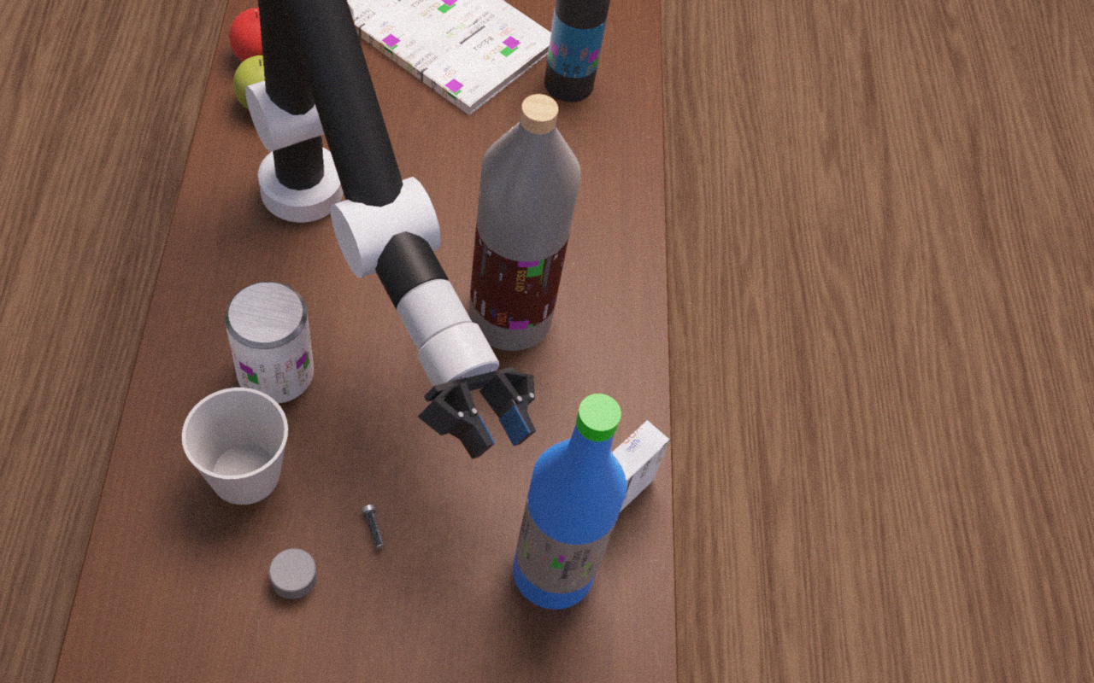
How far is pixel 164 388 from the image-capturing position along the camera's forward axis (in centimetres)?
116.1

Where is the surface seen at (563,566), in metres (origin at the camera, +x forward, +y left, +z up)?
(0.996, -0.014, -0.188)

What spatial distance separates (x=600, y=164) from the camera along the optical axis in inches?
54.09

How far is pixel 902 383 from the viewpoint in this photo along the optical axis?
7.465 ft

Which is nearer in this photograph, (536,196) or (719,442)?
(536,196)

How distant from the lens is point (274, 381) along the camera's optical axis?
1124mm

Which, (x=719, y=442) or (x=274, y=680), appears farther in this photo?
(x=719, y=442)

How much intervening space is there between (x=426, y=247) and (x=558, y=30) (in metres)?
0.439

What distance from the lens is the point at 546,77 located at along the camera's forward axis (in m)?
1.416

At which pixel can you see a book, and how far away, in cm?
(455,43), 143.1 cm

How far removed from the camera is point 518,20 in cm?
146.3

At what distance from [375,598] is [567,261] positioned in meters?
0.426

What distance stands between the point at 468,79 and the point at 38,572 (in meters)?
1.108

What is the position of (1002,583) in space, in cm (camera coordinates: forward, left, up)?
(207.4, -79.1, -42.0)

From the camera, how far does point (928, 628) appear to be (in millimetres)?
2014

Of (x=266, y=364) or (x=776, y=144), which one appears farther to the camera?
(x=776, y=144)

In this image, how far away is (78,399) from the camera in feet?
6.813

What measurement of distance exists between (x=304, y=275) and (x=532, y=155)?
13.87 inches
